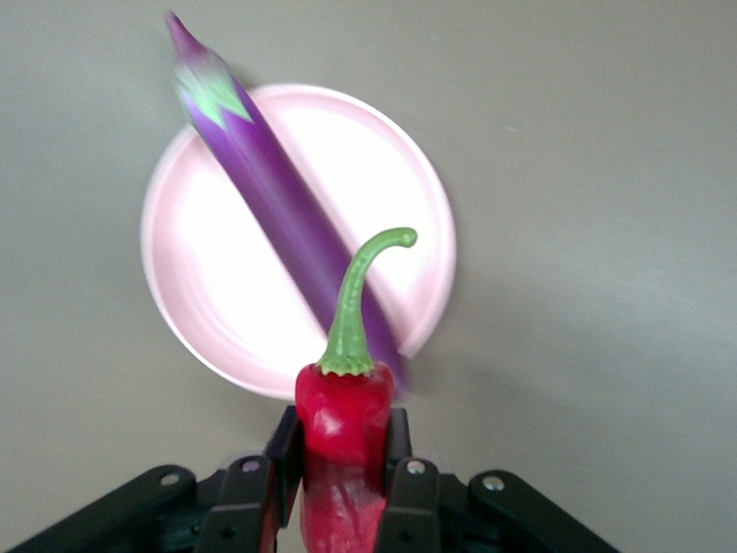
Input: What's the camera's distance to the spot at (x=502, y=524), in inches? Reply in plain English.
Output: The z-distance from the camera to the spot at (x=502, y=524) is 3.9 in.
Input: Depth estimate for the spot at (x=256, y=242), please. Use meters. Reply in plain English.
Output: The camera sees the spot at (x=256, y=242) at a depth of 0.299 m.
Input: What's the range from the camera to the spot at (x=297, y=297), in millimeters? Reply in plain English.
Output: The spot at (x=297, y=297) appears at a camera distance of 299 mm.
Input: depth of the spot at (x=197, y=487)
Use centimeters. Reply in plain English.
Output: The z-distance from the camera to the spot at (x=197, y=487) is 11.3 cm.
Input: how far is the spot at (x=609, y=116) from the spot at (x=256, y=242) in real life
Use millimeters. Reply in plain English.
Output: The distance of the spot at (x=256, y=242) from the spot at (x=609, y=116) is about 245 mm.
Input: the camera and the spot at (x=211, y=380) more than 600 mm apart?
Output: No
